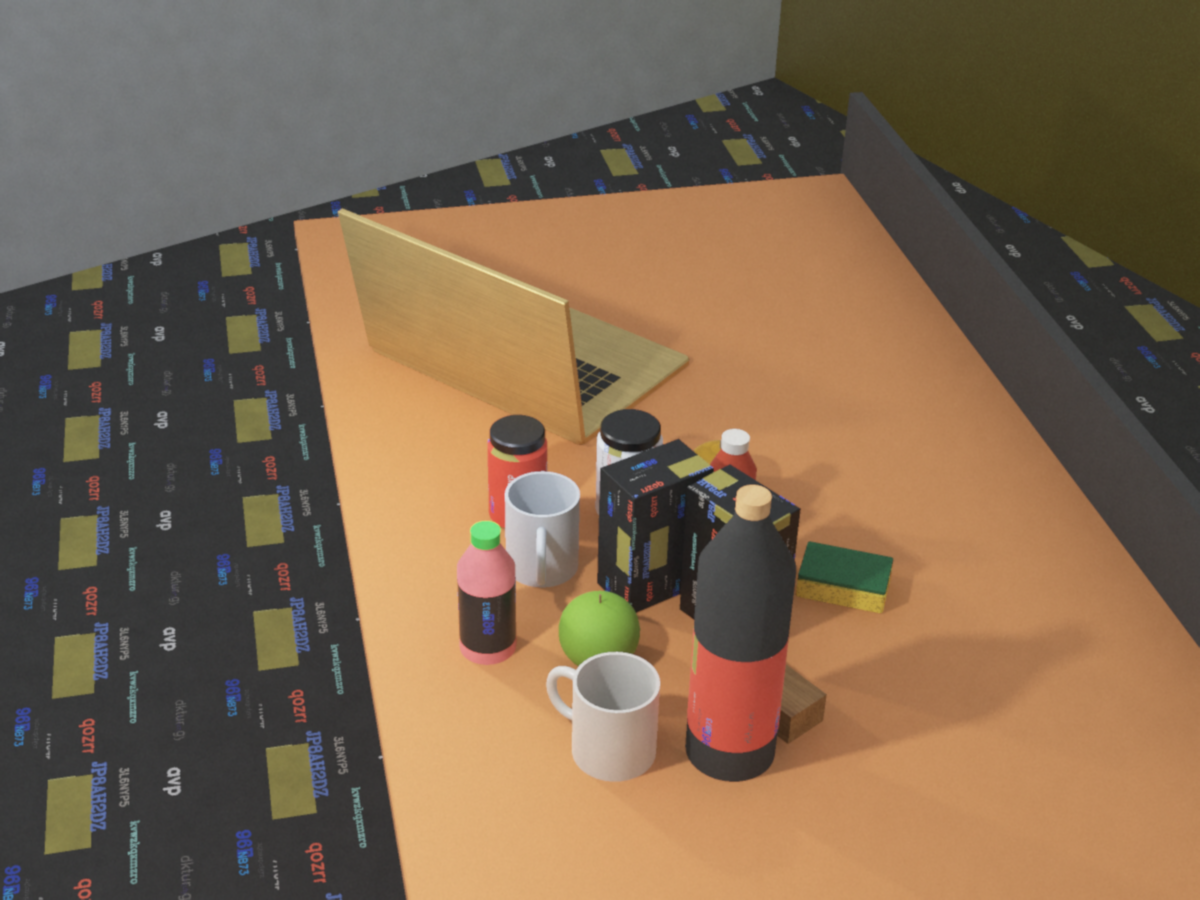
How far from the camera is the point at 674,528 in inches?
69.69

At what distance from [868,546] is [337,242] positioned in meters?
0.96

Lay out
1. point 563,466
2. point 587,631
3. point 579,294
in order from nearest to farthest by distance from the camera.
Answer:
point 587,631, point 563,466, point 579,294

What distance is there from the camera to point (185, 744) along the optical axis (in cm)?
281.7

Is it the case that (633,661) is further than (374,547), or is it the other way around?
(374,547)

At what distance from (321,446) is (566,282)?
4.193ft

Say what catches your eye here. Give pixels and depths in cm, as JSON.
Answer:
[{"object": "mug", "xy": [611, 732], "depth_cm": 157.3}, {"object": "laptop", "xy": [497, 334], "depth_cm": 201.4}]

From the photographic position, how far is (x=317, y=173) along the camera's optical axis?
432.5 cm

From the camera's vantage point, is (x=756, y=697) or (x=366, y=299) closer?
(x=756, y=697)

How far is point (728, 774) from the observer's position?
5.277 ft

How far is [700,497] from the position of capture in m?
1.71

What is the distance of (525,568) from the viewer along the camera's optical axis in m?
1.83

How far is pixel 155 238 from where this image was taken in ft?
13.61

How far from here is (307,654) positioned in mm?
3001

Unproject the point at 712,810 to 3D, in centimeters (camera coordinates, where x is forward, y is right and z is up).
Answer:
(158.4, 10.6, -33.8)

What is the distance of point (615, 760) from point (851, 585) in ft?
1.18

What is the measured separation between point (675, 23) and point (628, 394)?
2.88 meters

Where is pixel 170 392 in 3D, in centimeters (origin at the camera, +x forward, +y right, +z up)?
(366.0, -93.1, 12.5)
